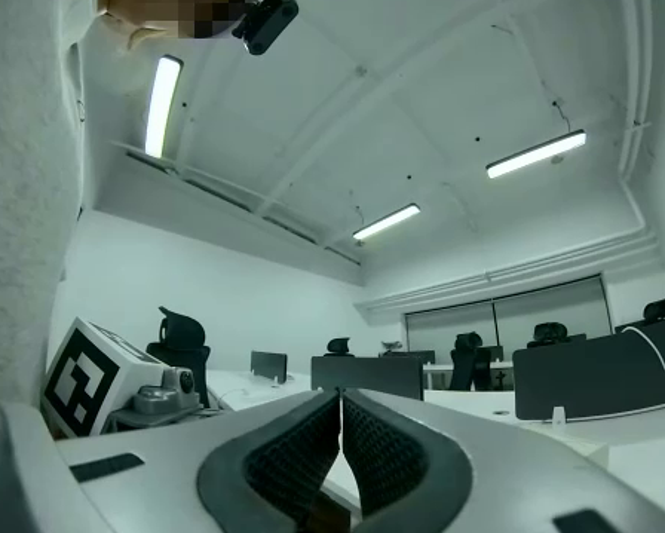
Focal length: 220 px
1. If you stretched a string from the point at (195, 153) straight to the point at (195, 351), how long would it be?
~122.2 inches
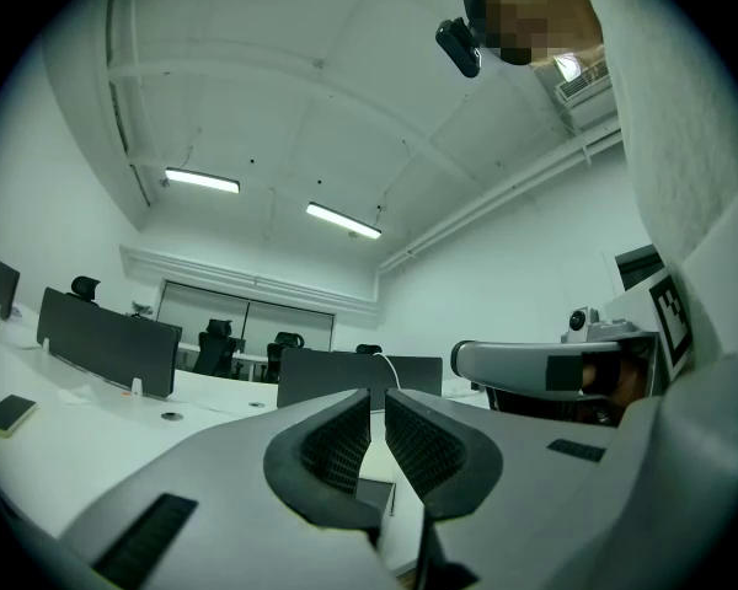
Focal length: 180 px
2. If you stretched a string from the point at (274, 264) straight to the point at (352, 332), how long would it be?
~80.5 inches
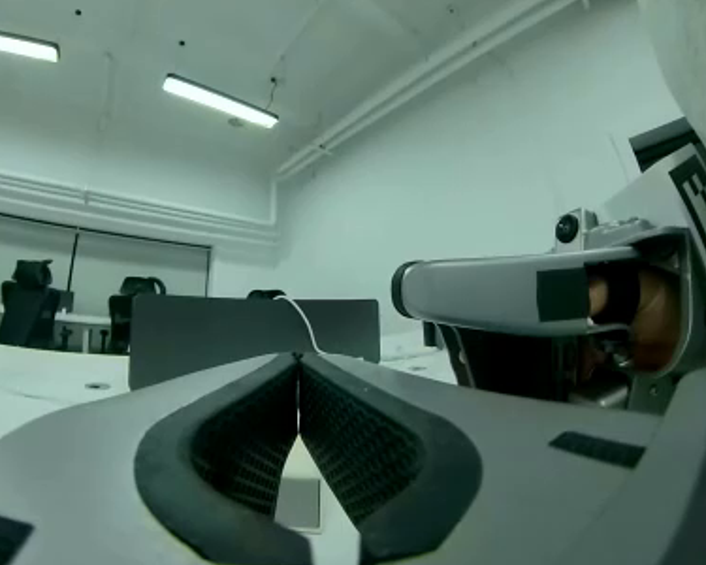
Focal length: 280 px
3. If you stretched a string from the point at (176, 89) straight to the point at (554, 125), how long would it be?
~121.2 inches
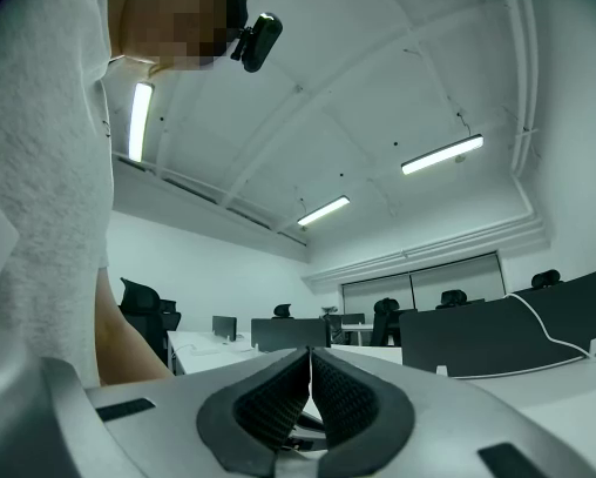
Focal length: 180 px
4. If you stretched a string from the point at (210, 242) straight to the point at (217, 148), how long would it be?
~69.4 inches
